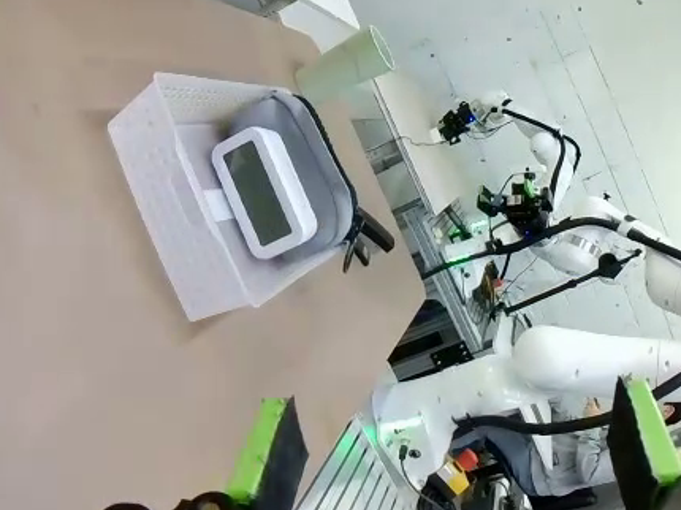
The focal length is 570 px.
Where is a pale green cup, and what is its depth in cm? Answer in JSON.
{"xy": [360, 57], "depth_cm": 92.6}
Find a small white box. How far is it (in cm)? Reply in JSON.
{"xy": [167, 132], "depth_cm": 43.7}
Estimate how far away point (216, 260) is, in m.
0.455
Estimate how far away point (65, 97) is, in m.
0.420
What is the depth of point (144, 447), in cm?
36.7
